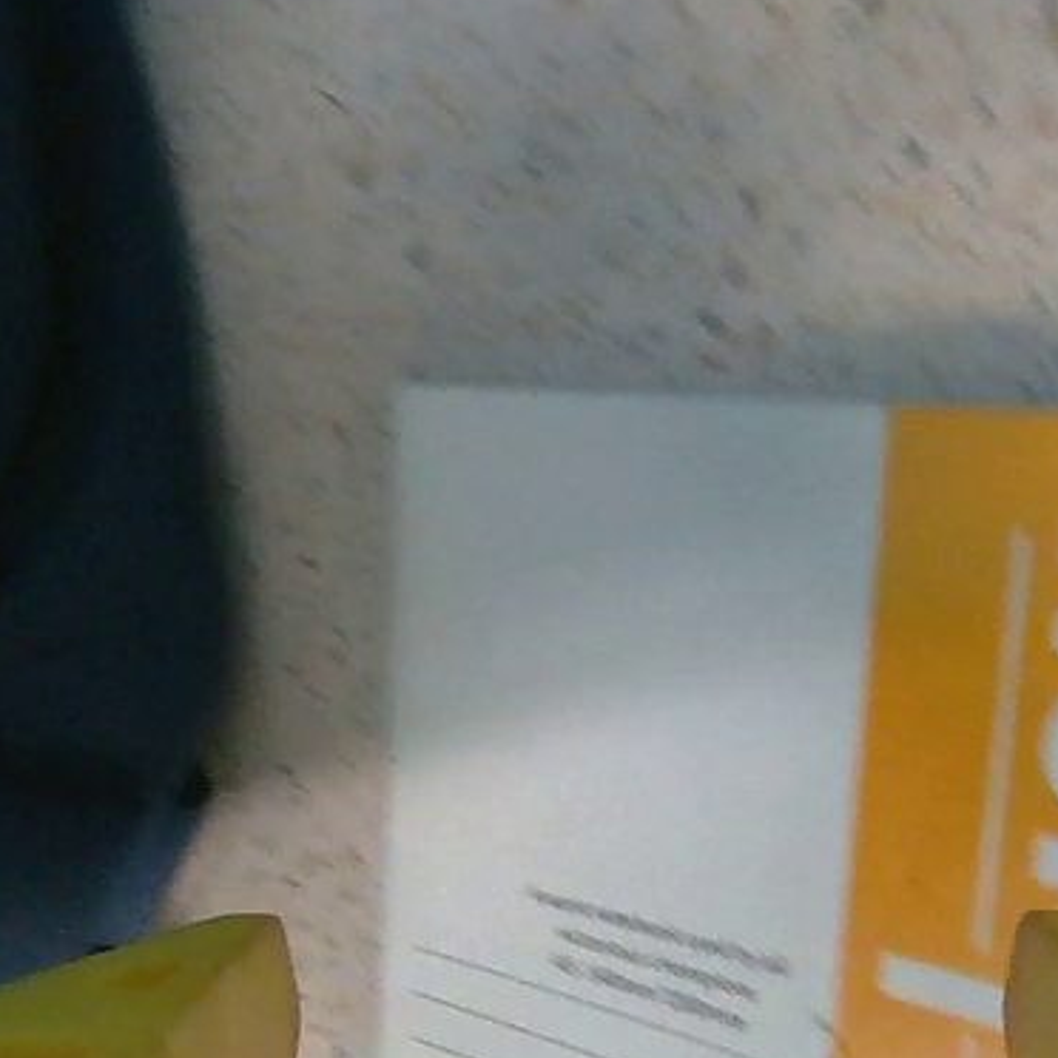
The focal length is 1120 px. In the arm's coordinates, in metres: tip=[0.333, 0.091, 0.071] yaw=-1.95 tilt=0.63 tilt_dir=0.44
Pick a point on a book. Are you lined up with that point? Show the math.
Book: at (783, 695)
Going straight down, the gripper lands at: (863, 803)
Offset right in the picture ≈ -0.011 m
Offset up in the picture ≈ 0.014 m
Picture right, in the arm's axes = (cos(yaw), sin(yaw)) = (cos(-1.95), sin(-1.95)) = (-0.370, -0.929)
Picture up, in the arm's axes = (-sin(yaw), cos(yaw)) = (0.929, -0.370)
Move = offset right · picture right + offset up · picture up = -0.011 · (-0.370, -0.929) + 0.014 · (0.929, -0.370) = (0.017, 0.005) m
New position = tip + move = (0.333, 0.091) + (0.017, 0.005) = (0.350, 0.096) m
Distance to move = √(0.017² + 0.005²) = 0.018 m
Lined up (within 0.02 m)? 0.018 < 0.02, so yes
